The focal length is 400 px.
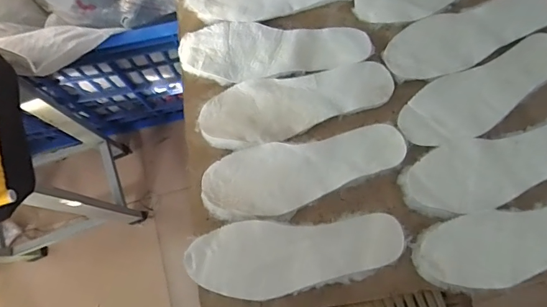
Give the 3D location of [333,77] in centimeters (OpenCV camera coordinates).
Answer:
(8.1, -10.2, 52.9)

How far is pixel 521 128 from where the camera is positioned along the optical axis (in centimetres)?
52.3

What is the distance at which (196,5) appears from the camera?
56.7cm

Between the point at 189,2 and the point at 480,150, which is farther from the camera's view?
the point at 189,2

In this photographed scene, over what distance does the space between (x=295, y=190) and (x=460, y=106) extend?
0.246 meters

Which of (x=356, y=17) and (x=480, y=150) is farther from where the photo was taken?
(x=356, y=17)

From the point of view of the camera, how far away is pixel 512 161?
49.8 cm

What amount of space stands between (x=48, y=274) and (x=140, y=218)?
270 millimetres

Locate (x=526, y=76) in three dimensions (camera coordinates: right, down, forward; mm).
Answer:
(343, -105, 530)

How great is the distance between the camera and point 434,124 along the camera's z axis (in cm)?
51.7

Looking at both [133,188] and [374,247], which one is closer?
[374,247]

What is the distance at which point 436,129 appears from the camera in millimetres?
515

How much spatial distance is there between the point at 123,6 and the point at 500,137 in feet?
1.958

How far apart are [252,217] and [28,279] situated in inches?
34.42

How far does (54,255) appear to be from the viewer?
3.539 ft

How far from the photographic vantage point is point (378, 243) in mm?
481

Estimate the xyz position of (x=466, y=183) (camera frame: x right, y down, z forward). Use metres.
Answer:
(0.245, 0.038, 0.504)

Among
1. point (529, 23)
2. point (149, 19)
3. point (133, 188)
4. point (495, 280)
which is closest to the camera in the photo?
point (495, 280)

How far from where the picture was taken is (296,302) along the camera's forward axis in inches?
19.21

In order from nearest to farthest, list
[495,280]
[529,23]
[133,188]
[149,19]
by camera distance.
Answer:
[495,280] → [529,23] → [149,19] → [133,188]

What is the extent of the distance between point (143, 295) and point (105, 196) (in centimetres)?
28.8

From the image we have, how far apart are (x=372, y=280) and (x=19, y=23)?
709mm

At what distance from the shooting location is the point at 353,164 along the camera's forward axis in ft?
1.665
